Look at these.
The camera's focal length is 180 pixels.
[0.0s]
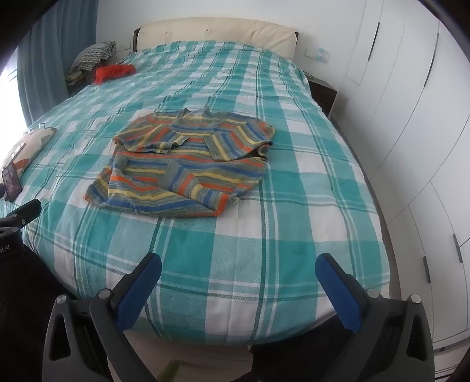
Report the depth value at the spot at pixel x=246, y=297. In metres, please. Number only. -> 0.235
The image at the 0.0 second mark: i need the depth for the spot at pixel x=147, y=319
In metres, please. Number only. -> 0.217
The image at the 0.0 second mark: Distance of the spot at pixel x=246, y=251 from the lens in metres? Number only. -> 0.268
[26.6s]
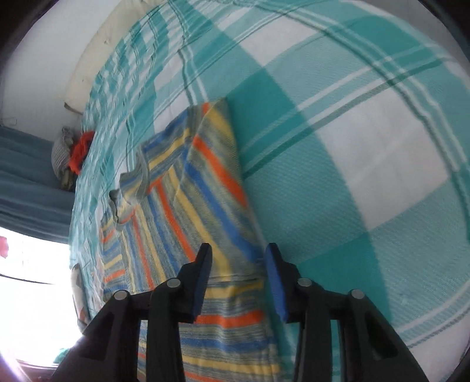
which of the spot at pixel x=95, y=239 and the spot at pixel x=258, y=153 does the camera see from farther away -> spot at pixel x=95, y=239
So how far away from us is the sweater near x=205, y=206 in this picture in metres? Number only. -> 0.151
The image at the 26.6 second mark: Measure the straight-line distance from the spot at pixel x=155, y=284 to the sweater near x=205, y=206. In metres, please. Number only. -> 0.119
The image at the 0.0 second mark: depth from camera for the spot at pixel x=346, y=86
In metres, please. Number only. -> 1.373
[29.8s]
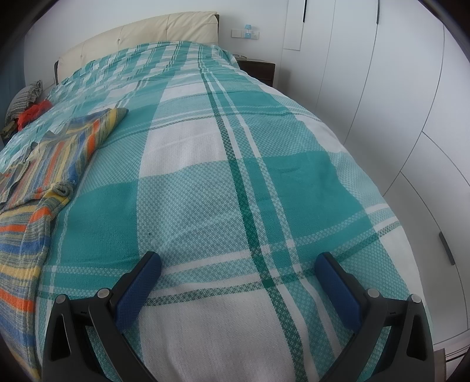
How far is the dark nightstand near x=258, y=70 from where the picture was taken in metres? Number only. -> 1.158
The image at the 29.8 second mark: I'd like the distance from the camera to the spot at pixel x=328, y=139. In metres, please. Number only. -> 0.177
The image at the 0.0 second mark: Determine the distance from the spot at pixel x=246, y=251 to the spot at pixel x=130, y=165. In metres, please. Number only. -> 0.307
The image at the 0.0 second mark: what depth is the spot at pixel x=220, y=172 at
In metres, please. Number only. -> 0.356
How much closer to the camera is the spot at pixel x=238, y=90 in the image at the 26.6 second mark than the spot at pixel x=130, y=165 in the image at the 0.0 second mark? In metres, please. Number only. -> 0.197
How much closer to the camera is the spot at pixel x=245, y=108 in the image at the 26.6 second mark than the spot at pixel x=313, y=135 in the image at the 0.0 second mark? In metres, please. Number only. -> 0.350
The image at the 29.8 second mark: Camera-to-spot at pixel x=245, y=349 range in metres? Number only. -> 0.060
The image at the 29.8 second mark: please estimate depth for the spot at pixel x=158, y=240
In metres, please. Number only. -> 0.095
